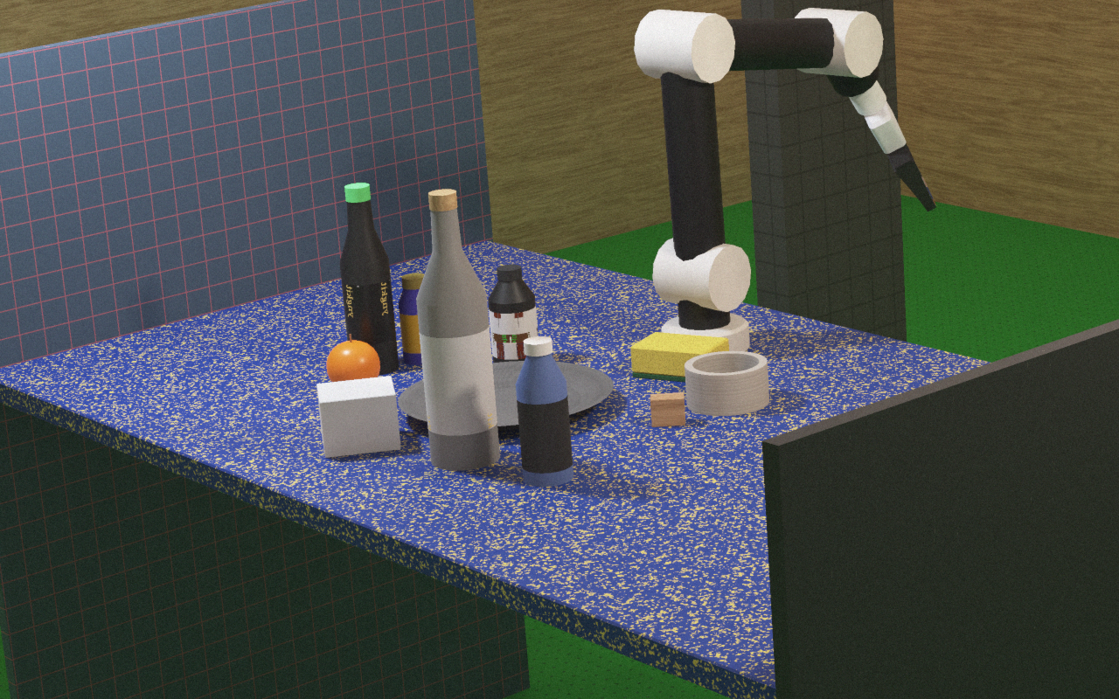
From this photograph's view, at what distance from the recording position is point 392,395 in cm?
306.2

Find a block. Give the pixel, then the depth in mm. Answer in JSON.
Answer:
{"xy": [667, 410], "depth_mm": 3086}

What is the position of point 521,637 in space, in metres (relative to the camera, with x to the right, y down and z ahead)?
(-0.057, 0.433, 4.152)

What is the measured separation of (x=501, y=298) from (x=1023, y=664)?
993 millimetres

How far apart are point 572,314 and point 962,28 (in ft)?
11.049

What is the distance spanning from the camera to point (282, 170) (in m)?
3.736

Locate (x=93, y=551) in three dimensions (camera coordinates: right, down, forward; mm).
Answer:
(-616, 268, 3655)

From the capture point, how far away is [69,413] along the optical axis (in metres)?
3.327

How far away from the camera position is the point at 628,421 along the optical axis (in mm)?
3119

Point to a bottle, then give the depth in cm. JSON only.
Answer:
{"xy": [511, 314], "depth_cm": 331.9}

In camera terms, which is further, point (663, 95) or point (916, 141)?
point (916, 141)

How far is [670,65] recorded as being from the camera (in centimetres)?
322.8

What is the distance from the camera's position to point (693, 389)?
10.251ft

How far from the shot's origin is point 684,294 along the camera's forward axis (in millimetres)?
3314

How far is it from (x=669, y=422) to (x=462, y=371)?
0.870ft

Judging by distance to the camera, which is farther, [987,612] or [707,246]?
[707,246]

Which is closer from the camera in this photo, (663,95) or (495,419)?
(495,419)

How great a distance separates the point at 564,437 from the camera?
9.579ft

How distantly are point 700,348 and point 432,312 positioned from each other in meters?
0.419
